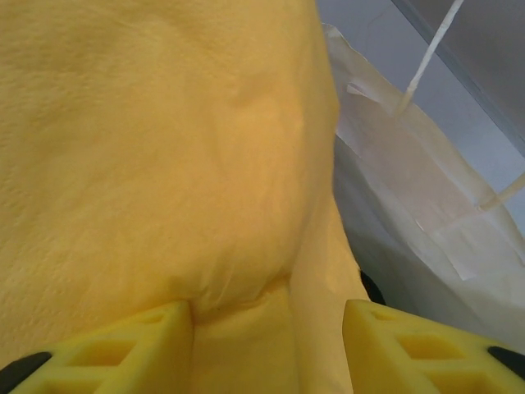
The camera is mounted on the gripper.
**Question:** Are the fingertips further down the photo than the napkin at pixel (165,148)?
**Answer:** Yes

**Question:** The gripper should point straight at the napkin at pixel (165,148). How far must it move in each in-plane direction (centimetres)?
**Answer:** 3.0 cm left / 4.5 cm up

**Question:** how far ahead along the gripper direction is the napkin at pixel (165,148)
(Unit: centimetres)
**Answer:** Approx. 1.9 cm

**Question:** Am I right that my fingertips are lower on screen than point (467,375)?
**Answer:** No

